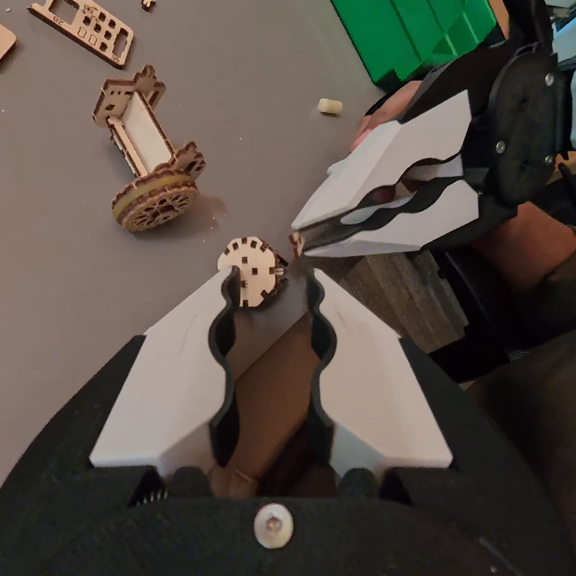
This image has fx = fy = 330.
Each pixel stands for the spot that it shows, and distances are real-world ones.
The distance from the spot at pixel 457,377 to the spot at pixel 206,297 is 15.2 inches.
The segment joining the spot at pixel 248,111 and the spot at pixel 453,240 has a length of 6.0 inches.
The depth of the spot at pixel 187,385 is 3.0 inches.
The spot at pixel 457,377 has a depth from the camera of 15.7 inches.
